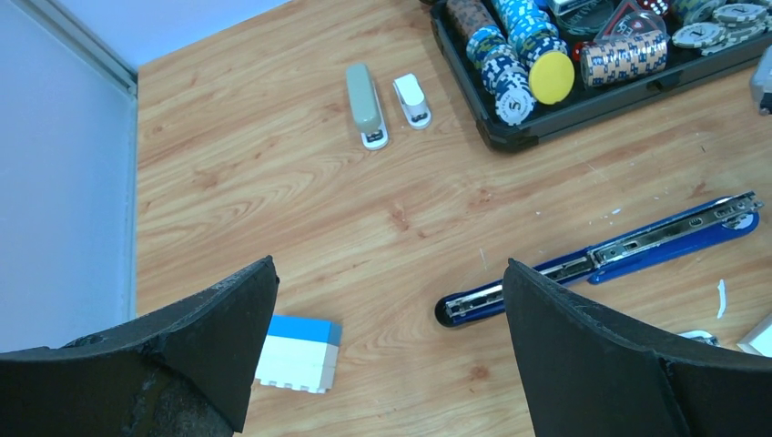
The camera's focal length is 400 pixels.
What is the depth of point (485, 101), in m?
0.412
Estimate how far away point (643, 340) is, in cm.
7.8
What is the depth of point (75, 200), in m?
0.491
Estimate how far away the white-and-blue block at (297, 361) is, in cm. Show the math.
Physical size ≈ 6.1 cm
Edge pixels: (293, 388), (304, 318)
Size in the image = sqrt((304 - 293)^2 + (388 - 318)^2) = 71 px
Depth = focal length * physical size / size in the image = 400 * 6.1 / 71 = 34.4 cm
